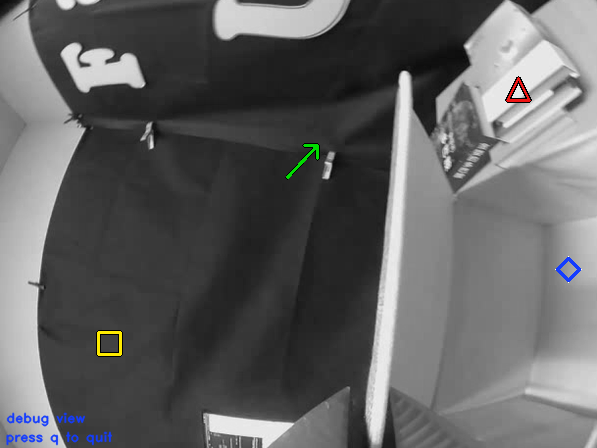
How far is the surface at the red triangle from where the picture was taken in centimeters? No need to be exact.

31

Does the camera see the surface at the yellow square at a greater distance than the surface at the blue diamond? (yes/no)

yes

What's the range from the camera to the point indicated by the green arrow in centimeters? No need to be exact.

111

